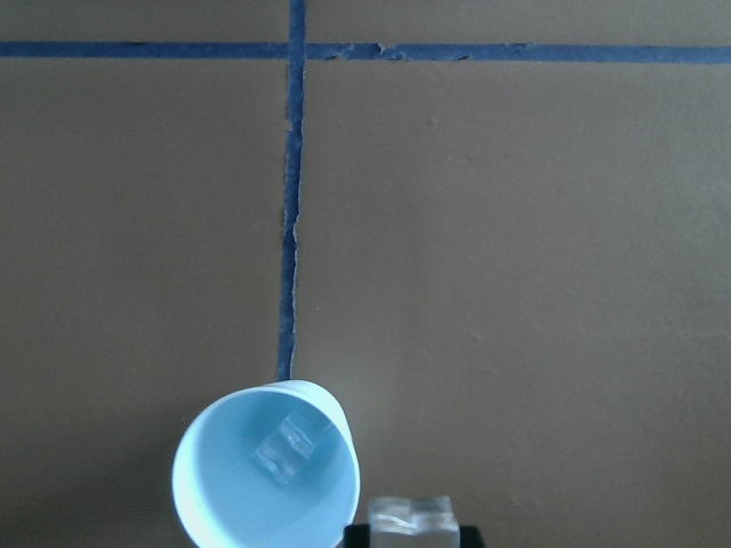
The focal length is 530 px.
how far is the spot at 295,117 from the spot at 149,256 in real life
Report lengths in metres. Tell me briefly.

Just about 0.117 m.

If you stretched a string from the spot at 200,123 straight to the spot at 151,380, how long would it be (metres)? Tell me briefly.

Approximately 0.152 m.

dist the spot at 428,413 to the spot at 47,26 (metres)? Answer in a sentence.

It's about 0.321 m.

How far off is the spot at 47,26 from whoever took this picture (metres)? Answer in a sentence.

It's roughly 0.314 m from the lens.

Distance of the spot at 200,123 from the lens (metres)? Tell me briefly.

Looks like 0.308 m.

